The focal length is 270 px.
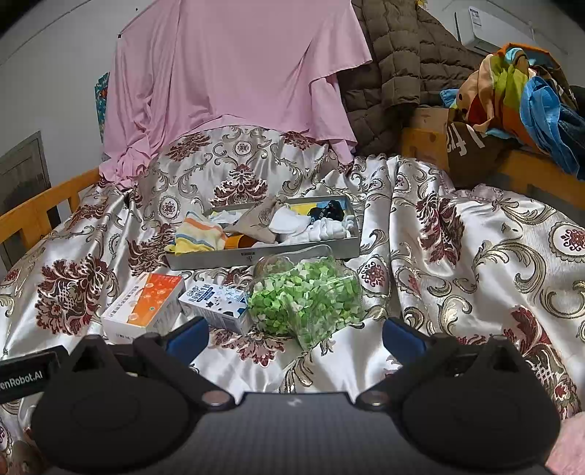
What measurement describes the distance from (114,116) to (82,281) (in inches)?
42.47

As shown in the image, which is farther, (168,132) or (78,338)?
(168,132)

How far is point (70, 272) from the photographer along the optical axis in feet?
1.155

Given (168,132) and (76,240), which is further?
(168,132)

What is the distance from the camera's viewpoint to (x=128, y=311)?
0.299m

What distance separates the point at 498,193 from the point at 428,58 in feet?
2.044

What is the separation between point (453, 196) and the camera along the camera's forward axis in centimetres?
46.9

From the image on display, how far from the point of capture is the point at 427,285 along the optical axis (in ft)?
1.157

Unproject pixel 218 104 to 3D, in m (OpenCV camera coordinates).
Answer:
(-0.339, -0.650, 1.024)

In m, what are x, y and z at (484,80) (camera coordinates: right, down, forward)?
(0.352, -0.323, 0.336)

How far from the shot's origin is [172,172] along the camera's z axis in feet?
2.410

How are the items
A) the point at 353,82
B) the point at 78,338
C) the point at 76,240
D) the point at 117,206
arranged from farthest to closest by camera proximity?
the point at 353,82 → the point at 117,206 → the point at 76,240 → the point at 78,338

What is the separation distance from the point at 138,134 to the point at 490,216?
1.336 meters

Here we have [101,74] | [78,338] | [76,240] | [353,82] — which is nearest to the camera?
[78,338]

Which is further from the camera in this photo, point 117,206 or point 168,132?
point 168,132

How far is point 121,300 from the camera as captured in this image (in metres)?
0.316

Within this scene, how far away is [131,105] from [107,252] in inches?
38.84

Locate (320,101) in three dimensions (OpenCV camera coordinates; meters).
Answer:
(0.083, -0.527, 0.833)

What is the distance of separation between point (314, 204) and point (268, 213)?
0.176m

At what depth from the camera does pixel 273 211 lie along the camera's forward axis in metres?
0.535

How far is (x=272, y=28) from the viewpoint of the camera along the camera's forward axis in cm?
92.6

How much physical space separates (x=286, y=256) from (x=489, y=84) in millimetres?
495

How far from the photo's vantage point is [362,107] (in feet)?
2.786
